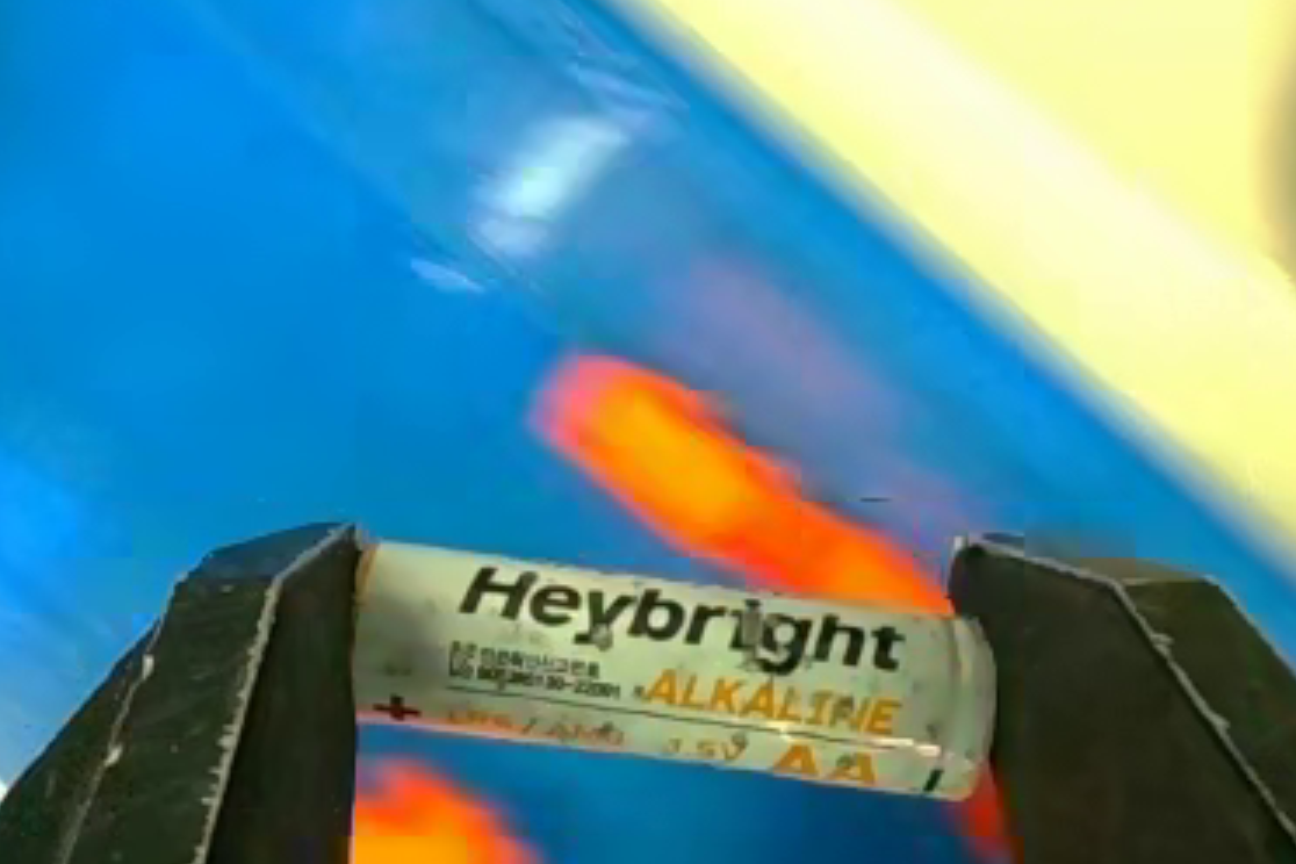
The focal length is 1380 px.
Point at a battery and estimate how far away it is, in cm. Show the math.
Location: (503, 646)
Edges: (357, 634), (990, 705)
Size in pixels = sqrt((990 - 357)**2 + (705 - 634)**2) = 637 px
Real size ~ 4.6 cm
Depth = focal length * real size / size in pixels = 1380 * 4.6 / 637 = 10.0 cm
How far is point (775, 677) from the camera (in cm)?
10.0
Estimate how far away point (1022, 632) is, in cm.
9.6
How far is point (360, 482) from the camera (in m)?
0.19
